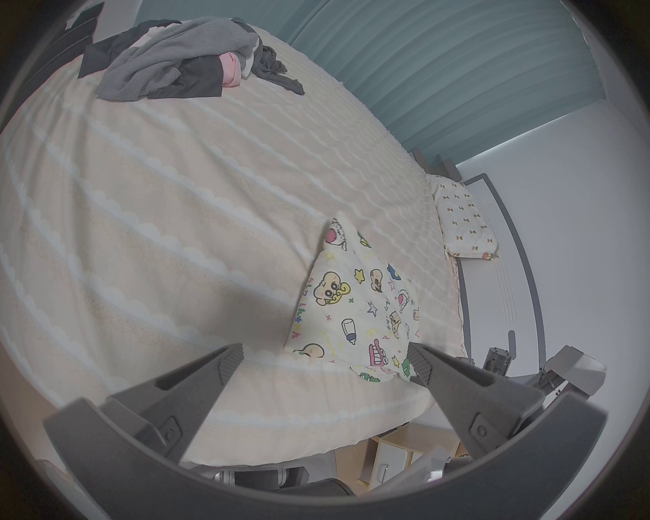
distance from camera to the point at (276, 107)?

The point at (276, 107) is at a depth of 321mm.

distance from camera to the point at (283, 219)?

The point at (283, 219) is at a depth of 254mm.

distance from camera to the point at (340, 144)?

The point at (340, 144) is at a depth of 436mm.

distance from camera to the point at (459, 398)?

The point at (459, 398) is at a depth of 46mm.

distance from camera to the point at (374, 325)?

The point at (374, 325) is at a depth of 247mm.

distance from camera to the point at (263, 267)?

The point at (263, 267) is at a depth of 216mm.

